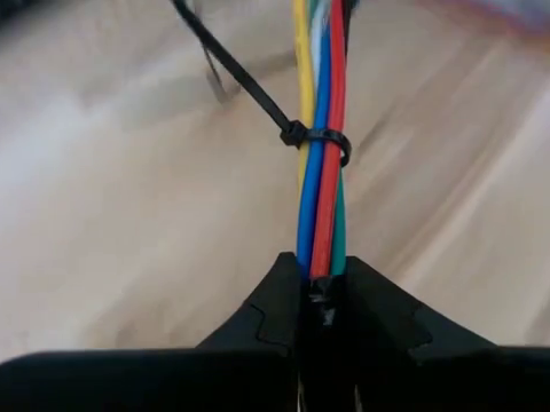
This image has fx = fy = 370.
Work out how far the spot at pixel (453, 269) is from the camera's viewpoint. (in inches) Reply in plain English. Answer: The spot at pixel (453, 269) appears at a camera distance of 6.0 inches.
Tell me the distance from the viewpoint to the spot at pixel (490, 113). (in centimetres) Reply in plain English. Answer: The spot at pixel (490, 113) has a depth from the camera of 19.0 centimetres.
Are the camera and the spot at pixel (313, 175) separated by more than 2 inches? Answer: yes
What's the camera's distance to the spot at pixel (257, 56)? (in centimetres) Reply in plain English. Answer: Seen from the camera, the spot at pixel (257, 56) lies at a depth of 20.7 centimetres.
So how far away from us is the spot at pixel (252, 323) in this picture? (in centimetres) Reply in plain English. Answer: The spot at pixel (252, 323) is at a depth of 6.5 centimetres.
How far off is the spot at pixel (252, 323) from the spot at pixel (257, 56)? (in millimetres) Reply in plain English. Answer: The distance from the spot at pixel (257, 56) to the spot at pixel (252, 323) is 175 millimetres.
